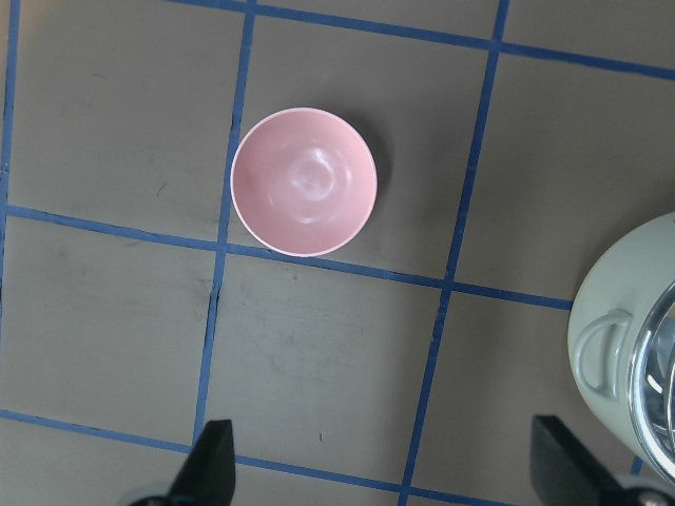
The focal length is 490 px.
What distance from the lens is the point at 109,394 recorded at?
54.5 cm

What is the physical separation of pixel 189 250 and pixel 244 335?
10.8 centimetres

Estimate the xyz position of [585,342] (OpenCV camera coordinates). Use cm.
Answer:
(19.1, 7.1, 38.2)

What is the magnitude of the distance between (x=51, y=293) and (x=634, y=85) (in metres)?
0.633

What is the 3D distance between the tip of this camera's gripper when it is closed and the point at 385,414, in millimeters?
390

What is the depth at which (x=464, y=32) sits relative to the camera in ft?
1.528

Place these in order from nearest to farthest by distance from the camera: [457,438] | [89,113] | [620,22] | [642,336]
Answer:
1. [642,336]
2. [620,22]
3. [89,113]
4. [457,438]

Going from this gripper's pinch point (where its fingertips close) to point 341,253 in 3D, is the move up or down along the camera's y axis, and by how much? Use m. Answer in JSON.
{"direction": "up", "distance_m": 0.057}

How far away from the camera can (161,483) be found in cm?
55.8

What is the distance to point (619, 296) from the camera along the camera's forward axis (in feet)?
1.333

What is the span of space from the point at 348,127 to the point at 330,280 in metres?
0.162

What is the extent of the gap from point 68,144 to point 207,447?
1.571 feet

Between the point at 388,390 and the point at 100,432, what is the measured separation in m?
0.331

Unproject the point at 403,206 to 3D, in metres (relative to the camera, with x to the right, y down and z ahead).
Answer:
(0.062, -0.047, 0.494)

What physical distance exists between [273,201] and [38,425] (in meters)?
0.381

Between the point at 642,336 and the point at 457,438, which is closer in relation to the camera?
the point at 642,336

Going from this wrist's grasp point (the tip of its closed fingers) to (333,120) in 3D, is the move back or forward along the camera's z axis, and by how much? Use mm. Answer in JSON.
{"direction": "forward", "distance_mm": 275}

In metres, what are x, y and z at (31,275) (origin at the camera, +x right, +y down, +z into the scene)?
(-0.338, 0.026, 0.528)

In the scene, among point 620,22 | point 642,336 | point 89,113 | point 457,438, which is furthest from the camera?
point 457,438

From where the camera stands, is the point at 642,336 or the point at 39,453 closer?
the point at 642,336

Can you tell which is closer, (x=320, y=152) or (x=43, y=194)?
(x=320, y=152)

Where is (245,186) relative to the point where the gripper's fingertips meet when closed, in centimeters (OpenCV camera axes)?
(-10.4, -12.1, 30.2)

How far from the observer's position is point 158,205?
0.508 metres

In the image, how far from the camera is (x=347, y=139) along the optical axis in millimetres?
449

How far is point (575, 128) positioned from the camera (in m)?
0.473

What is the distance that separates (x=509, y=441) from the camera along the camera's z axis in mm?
526

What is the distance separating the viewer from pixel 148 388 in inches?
21.30
